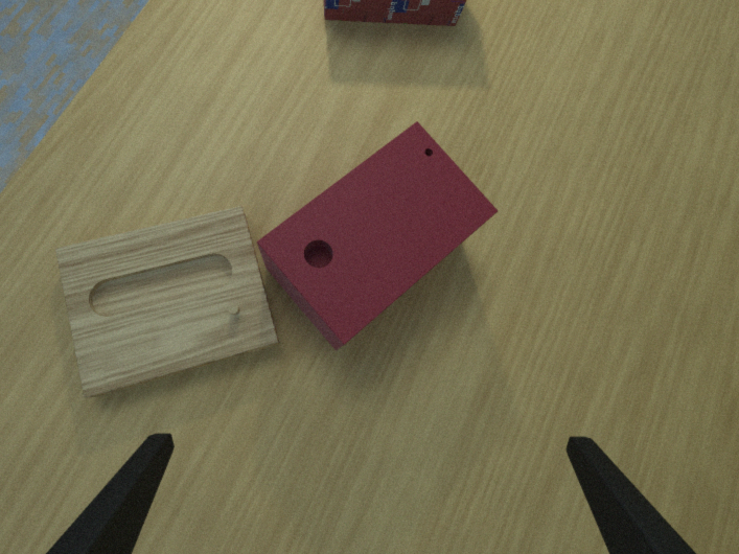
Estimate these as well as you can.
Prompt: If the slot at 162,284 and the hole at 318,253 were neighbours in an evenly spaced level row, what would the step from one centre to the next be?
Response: roughly 0.12 m

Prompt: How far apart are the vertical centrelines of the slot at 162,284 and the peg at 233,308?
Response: roughly 0.06 m

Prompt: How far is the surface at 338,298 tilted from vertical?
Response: roughly 90 deg

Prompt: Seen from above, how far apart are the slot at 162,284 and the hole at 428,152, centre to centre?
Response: roughly 0.21 m

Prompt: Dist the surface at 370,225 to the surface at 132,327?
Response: roughly 0.19 m

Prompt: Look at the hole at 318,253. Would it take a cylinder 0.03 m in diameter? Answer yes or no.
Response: no

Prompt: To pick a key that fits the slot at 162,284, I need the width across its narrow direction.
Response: roughly 0.03 m

